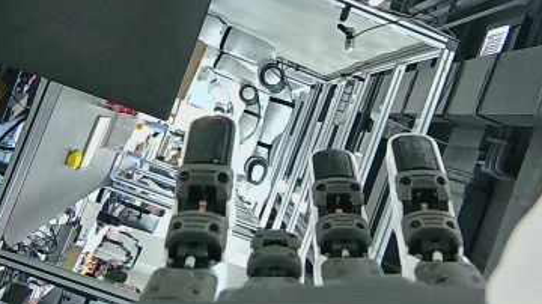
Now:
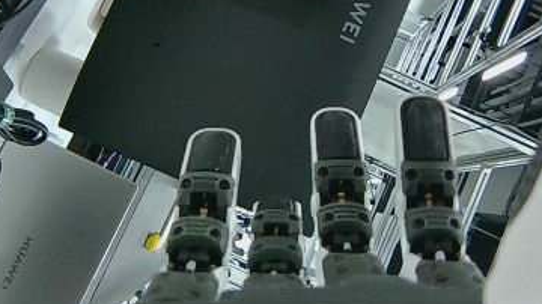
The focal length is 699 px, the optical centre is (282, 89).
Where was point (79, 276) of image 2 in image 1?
out of view
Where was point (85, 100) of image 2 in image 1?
out of view
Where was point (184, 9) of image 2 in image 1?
out of view
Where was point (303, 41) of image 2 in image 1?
out of view
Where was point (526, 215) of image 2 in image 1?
on the gripper
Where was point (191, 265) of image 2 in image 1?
on the gripper
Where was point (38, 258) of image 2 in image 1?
out of view
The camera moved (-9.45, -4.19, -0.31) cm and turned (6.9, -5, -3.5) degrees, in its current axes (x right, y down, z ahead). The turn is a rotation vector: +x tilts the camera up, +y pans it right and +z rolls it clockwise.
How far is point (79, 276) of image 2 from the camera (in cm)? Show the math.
Match in image 1: out of view, so can't triangulate
Depth by eye ~ 86.6 cm
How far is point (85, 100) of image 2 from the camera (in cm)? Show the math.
Match in image 1: out of view, so can't triangulate
Depth by eye ~ 79.4 cm
